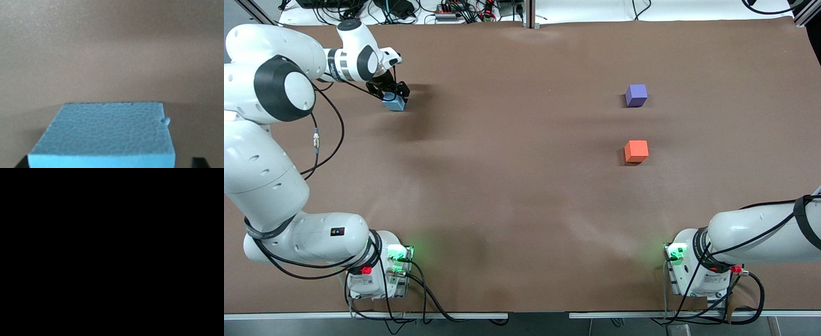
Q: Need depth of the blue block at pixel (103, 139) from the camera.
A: Around 115mm.
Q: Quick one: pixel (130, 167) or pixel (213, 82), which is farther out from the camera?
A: Pixel (213, 82).
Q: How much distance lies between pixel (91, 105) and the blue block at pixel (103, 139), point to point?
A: Around 40mm.
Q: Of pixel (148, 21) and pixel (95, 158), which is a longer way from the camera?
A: Pixel (148, 21).
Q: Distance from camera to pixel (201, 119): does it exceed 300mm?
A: No.
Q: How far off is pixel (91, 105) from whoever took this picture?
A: Around 153mm.
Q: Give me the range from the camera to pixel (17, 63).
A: Around 153mm.
